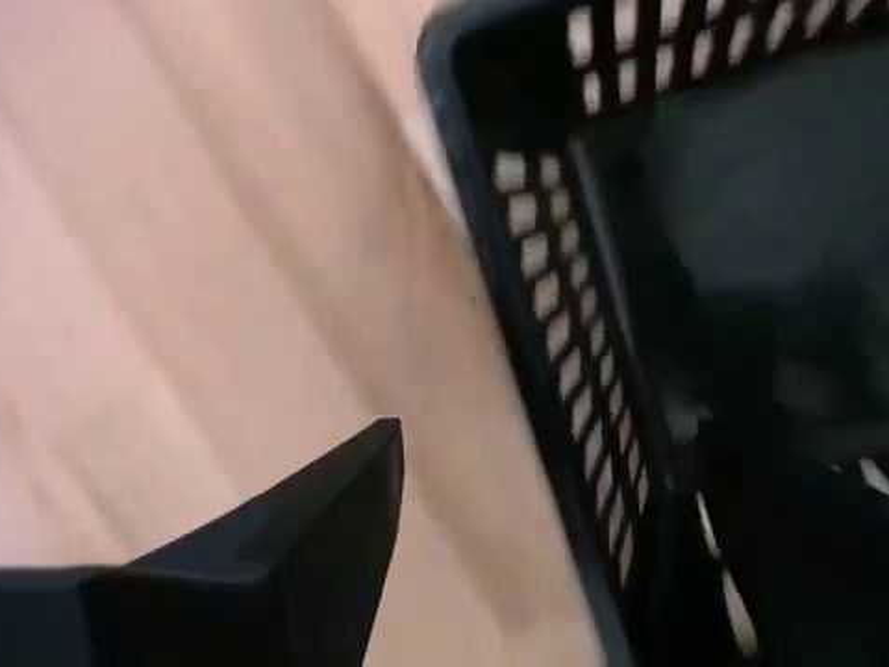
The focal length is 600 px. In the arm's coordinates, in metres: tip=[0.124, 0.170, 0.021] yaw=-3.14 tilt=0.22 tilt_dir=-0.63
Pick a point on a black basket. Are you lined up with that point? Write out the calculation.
Black basket: at (802, 278)
Spot straight below the gripper: (560, 439)
Gap right in the image ≈ 0.049 m
Gap up in the image ≈ 0.026 m
Image right, in the arm's axes = (cos(yaw), sin(yaw)) = (cos(-3.14), sin(-3.14)) = (-1.000, -0.002)
Image up, in the arm's axes = (-sin(yaw), cos(yaw)) = (0.002, -1.000)
Move = gap right × image right + gap up × image up = 0.049 × (-1.000, -0.002) + 0.026 × (0.002, -1.000) = (-0.049, -0.026) m
Goal = tip + move = (0.124, 0.170) + (-0.049, -0.026) = (0.075, 0.144) m
Length of the move = √((-0.049)² + (-0.026)²) = 0.055 m
Lined up (within 0.02 m)? 0.055 ≥ 0.02, so no
